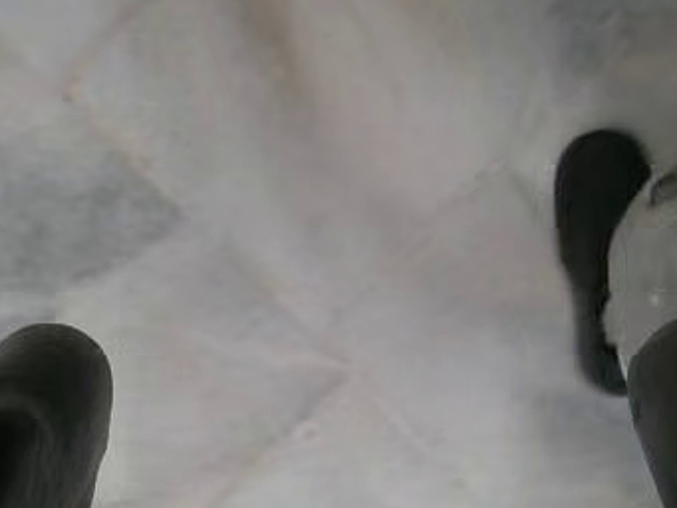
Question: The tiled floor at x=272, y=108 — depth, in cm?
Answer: 58.8 centimeters

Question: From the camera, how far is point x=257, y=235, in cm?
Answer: 59.8 centimeters

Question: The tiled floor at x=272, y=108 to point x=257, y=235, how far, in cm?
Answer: 9.2 centimeters

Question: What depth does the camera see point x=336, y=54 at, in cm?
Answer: 58.2 centimeters

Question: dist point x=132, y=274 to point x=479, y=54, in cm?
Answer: 30.0 centimeters

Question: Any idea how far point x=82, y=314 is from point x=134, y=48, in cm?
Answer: 20.3 centimeters

